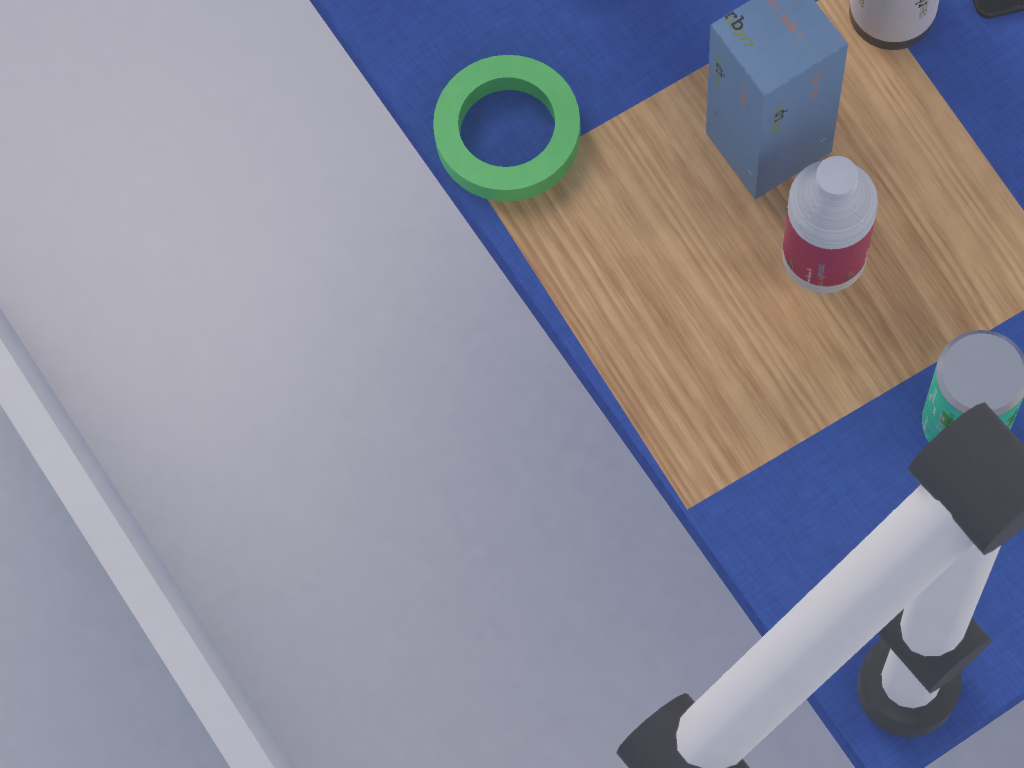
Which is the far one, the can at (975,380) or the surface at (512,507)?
The surface at (512,507)
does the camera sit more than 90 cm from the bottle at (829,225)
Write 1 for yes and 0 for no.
1
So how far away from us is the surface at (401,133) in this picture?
Roughly 311 cm
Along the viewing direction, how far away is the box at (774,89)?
Roughly 197 cm
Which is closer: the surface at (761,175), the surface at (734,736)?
The surface at (734,736)
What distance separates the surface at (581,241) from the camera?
Roughly 215 cm
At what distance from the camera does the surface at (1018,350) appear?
Roughly 198 cm
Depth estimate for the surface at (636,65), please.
Roughly 220 cm
